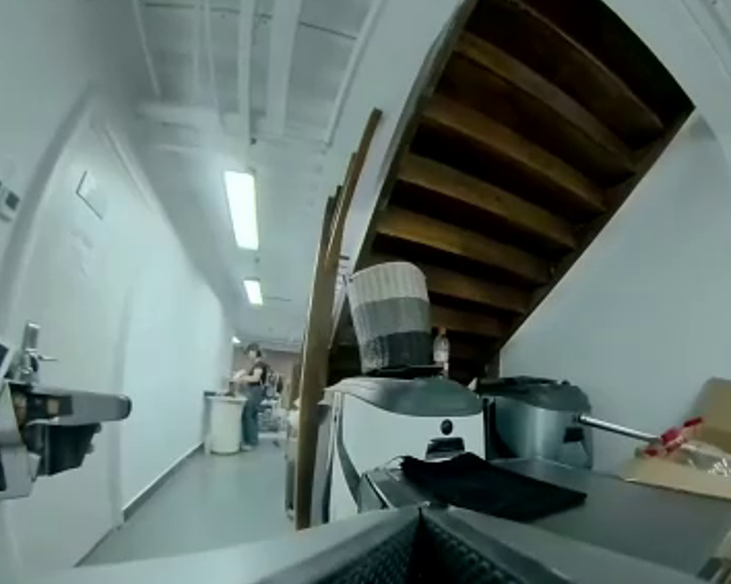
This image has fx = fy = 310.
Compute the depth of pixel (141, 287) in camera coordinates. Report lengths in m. 2.037 m
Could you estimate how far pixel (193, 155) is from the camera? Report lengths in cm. 225.8 cm
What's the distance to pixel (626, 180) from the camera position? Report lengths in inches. 54.3 in
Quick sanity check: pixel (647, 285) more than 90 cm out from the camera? Yes
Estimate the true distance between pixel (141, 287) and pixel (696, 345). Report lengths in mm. 3293 mm
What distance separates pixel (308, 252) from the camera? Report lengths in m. 3.684 m
